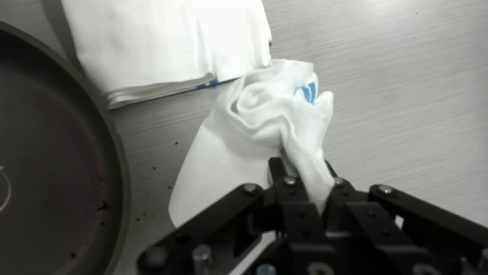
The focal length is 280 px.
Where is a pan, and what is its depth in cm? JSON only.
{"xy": [65, 187], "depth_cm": 28.8}
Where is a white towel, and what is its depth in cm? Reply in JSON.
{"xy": [161, 48], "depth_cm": 27.2}
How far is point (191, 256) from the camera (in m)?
0.084
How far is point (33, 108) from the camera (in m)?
0.278
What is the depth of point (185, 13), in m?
0.277
